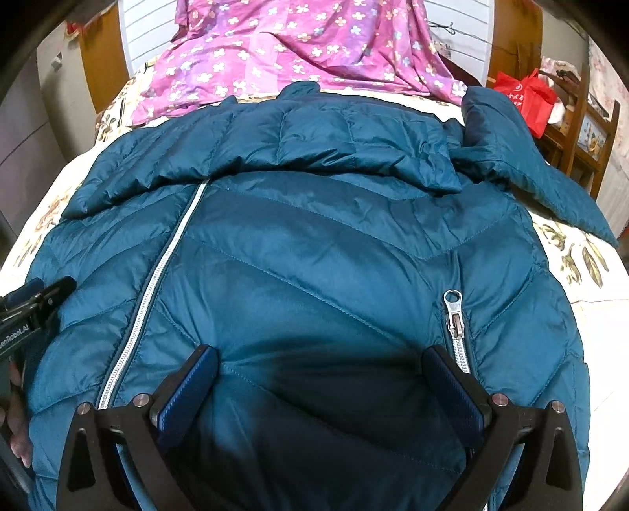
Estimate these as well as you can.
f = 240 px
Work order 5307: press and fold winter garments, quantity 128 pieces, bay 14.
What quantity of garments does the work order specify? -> The work order specifies 128 pieces.
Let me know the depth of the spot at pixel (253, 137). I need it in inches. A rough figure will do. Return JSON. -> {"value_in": 7}
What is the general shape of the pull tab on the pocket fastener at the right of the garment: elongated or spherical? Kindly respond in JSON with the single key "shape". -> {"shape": "elongated"}
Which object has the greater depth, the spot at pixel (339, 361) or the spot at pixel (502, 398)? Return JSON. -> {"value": "spot at pixel (339, 361)"}
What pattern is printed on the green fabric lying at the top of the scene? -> The fabric is pink, with a floral pattern.
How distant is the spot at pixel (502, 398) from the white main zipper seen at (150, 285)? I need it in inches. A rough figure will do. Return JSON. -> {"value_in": 7}
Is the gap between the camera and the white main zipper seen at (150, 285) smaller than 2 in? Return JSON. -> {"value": false}
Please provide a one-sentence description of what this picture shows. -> A blue quilted jacket lies spread out on a patterned light-coloured cloth, with black gripper jaws in the foreground and a pink floral fabric behind it.
